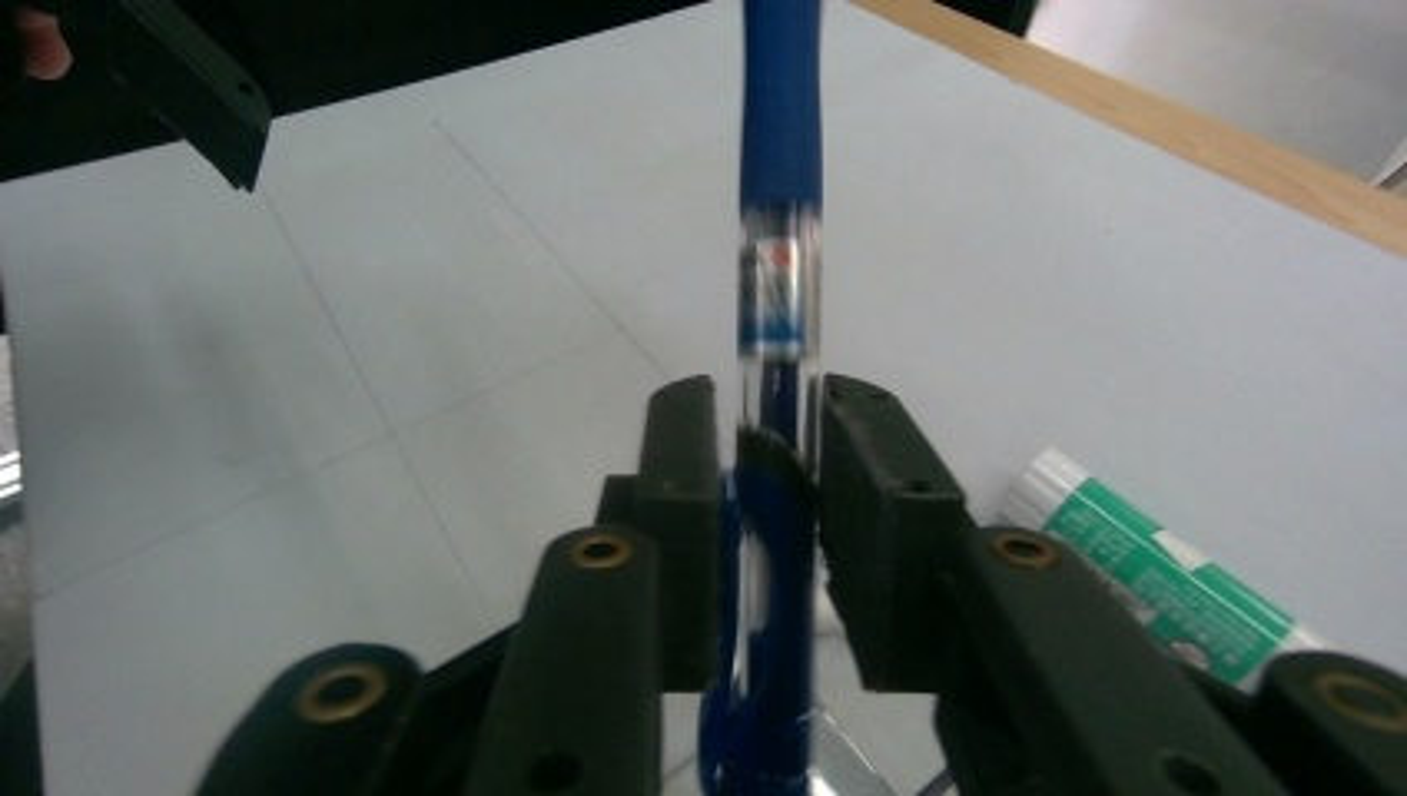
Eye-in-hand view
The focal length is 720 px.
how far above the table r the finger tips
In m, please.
approximately 0.102 meters
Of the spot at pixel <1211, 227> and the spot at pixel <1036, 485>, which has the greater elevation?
the spot at pixel <1036, 485>
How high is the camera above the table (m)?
approximately 0.192 meters
